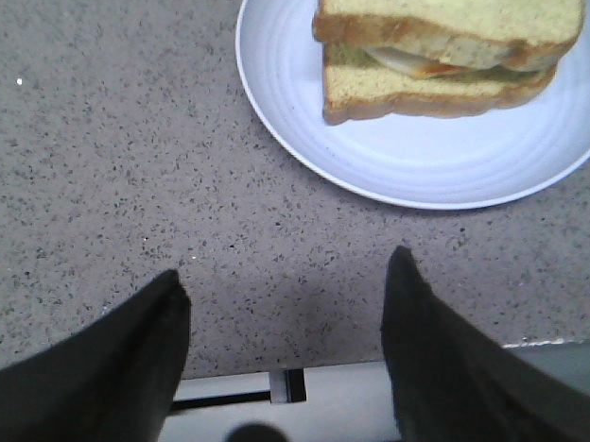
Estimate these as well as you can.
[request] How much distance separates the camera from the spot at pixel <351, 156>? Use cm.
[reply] 27.1 cm
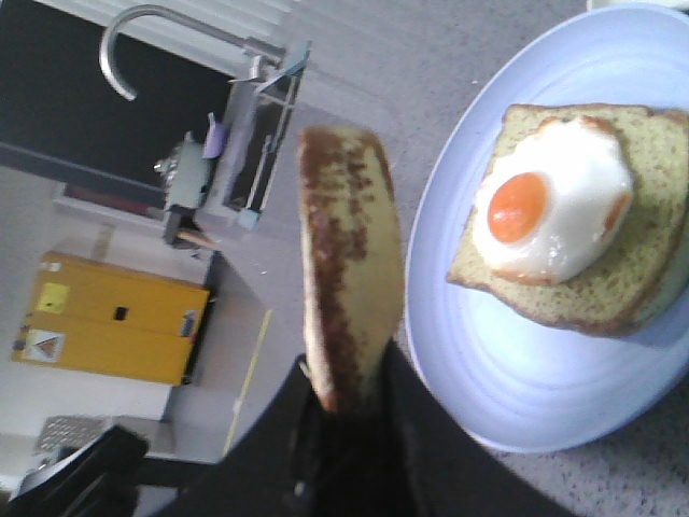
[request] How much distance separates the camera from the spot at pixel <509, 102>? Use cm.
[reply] 33.2 cm
